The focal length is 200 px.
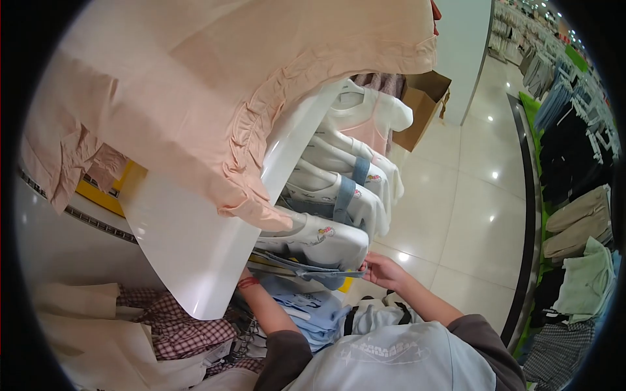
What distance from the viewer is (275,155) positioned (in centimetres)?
16.4

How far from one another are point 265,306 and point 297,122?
0.373 metres

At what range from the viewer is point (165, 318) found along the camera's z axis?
0.930 ft

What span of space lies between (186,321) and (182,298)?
32.9 cm

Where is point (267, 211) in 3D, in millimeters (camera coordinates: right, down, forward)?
(-24, 3, 90)

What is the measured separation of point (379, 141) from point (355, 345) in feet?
1.943

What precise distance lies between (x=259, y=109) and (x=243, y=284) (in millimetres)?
396

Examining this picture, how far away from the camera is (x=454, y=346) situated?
174 mm

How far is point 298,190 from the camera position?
0.473 m

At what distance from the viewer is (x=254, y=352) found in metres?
0.445

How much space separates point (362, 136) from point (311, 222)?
385 millimetres

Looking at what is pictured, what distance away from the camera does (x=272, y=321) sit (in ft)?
1.202

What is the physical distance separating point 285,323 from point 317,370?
17.6cm

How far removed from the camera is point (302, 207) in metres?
0.529

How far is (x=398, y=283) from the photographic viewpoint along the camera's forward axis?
14.89 inches

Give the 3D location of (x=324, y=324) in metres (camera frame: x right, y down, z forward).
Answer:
(0.012, 0.355, 0.520)

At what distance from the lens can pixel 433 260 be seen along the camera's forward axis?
3.803 ft

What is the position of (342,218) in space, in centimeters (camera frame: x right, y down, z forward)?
(5.7, 3.6, 51.7)
